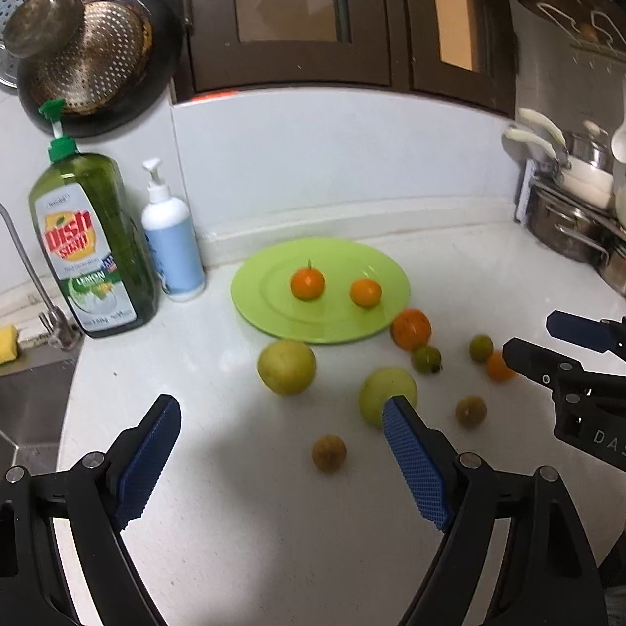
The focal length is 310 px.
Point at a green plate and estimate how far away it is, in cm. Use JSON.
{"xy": [264, 300], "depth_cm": 36.2}
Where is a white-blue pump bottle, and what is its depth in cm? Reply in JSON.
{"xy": [167, 223], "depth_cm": 31.6}
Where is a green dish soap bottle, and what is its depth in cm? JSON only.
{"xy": [90, 241], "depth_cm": 26.6}
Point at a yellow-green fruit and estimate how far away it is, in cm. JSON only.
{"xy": [390, 380], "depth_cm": 21.8}
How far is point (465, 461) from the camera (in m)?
0.068
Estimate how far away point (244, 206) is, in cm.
42.4
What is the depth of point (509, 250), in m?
0.452
